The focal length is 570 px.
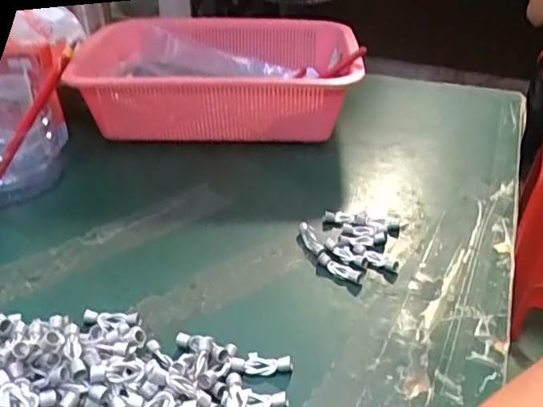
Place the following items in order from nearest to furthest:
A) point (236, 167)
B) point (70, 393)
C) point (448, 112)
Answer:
point (70, 393) → point (236, 167) → point (448, 112)

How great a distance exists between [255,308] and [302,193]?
16.0 centimetres

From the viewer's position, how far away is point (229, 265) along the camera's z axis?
1.419 feet

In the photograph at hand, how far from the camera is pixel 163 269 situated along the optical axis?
43.3cm

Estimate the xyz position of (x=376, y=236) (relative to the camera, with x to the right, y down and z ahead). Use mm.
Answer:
(84, 26, 457)

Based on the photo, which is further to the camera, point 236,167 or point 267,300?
point 236,167

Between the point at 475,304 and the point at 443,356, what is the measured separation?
0.061 meters

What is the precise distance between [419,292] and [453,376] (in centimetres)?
7.6

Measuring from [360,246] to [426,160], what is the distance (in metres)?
0.164

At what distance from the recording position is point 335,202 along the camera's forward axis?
0.511 m

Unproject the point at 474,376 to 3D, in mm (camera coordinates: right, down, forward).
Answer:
(122, 105, 346)

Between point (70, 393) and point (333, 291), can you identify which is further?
point (333, 291)

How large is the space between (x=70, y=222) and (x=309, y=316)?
0.751 feet

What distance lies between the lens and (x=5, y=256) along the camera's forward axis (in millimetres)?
442

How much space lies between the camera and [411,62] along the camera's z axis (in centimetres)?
215.8

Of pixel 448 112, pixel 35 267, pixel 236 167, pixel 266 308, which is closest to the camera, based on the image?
pixel 266 308

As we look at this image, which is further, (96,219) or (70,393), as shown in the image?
(96,219)

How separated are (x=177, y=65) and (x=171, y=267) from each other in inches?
12.59

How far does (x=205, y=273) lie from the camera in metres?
0.420

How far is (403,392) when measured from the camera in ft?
1.095

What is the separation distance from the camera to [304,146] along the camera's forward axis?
23.12 inches

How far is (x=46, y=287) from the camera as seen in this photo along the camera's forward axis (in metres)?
0.410

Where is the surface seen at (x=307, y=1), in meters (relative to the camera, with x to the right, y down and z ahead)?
(0.053, -0.296, 0.838)
